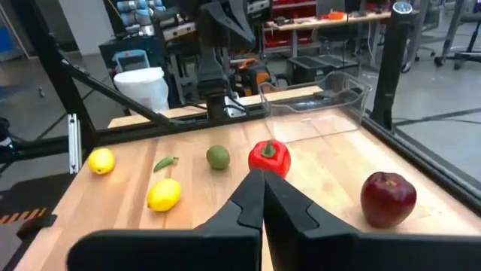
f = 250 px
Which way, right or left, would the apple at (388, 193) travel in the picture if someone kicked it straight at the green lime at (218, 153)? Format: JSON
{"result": "left"}
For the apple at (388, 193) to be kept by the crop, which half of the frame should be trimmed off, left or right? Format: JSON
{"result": "left"}
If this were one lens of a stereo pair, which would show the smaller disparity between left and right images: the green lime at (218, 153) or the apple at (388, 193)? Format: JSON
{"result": "the green lime"}
